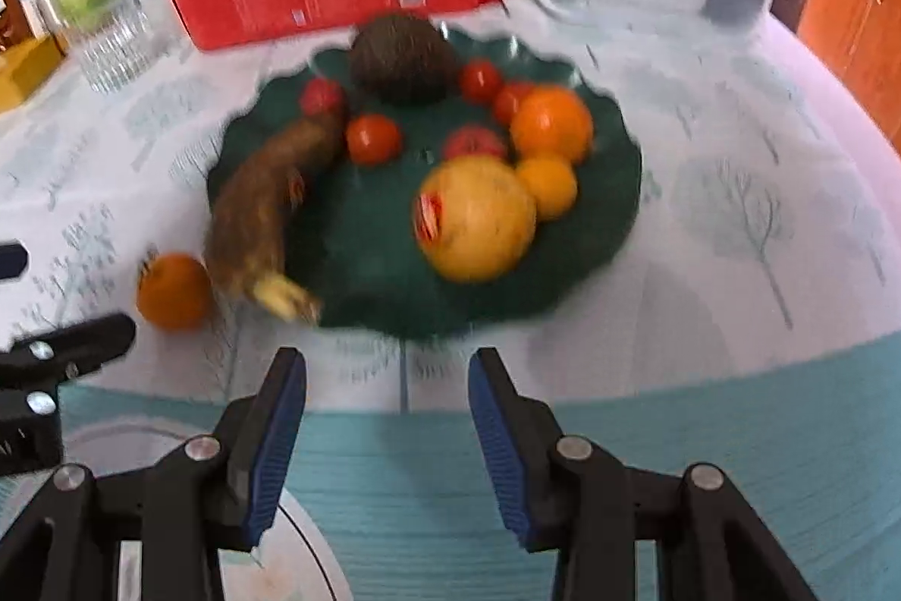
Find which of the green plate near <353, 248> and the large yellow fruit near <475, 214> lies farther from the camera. That would be the green plate.
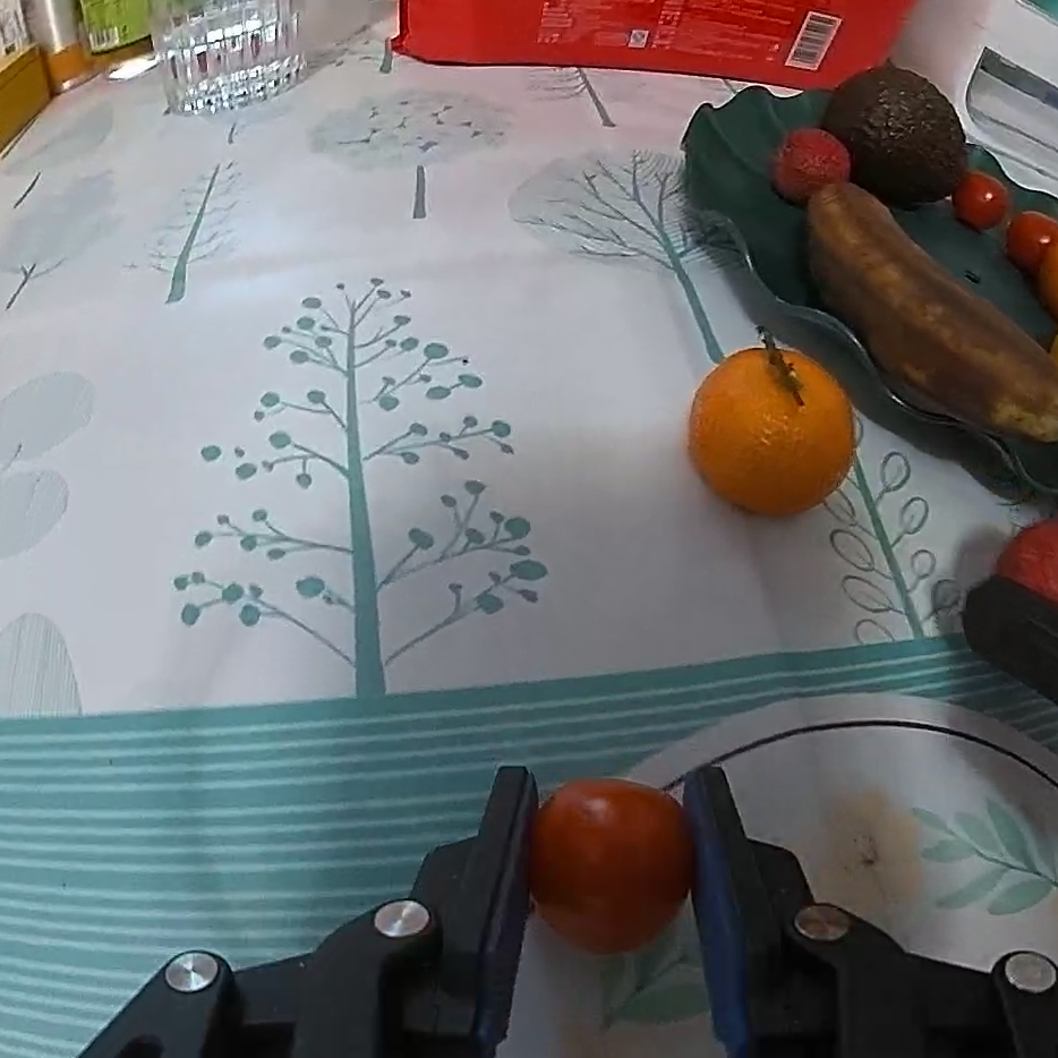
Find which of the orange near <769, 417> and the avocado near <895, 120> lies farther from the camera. That would be the avocado.
